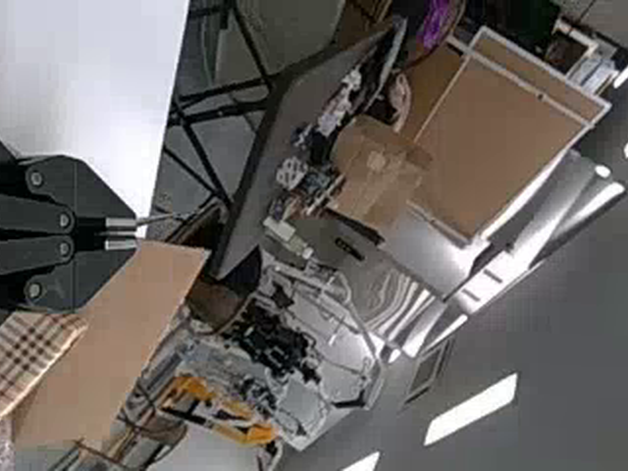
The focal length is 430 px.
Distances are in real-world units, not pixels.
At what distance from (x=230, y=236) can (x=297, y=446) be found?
771.0 centimetres

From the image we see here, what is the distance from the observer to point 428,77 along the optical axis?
284.6 centimetres

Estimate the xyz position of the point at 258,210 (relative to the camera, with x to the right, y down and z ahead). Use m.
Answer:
(-0.165, -0.072, 1.250)

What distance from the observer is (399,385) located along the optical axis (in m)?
5.857

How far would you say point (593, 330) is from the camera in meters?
2.932

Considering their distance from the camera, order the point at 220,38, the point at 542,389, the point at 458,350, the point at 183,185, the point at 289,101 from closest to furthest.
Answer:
the point at 289,101, the point at 220,38, the point at 183,185, the point at 542,389, the point at 458,350

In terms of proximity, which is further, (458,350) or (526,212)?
(458,350)

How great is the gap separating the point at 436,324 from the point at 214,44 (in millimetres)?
4941

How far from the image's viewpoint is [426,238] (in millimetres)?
5365

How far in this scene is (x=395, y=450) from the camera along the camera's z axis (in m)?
4.634

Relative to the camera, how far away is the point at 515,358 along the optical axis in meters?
3.630

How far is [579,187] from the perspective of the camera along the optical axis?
332.6cm

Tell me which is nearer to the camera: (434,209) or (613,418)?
(613,418)

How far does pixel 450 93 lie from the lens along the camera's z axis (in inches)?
112.03

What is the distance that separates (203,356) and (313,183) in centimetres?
445.5

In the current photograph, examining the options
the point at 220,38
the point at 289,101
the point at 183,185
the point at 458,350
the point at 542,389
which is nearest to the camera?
the point at 289,101

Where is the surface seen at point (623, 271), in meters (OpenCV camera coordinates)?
(2.213, 0.260, 3.056)

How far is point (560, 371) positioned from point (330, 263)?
2.555 meters

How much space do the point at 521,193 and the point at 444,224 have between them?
0.652 meters

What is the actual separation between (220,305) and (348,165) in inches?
38.87

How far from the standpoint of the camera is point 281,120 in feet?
3.112

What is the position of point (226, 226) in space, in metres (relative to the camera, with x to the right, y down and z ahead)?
(-0.241, -0.025, 1.169)

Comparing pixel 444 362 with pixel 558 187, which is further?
pixel 444 362
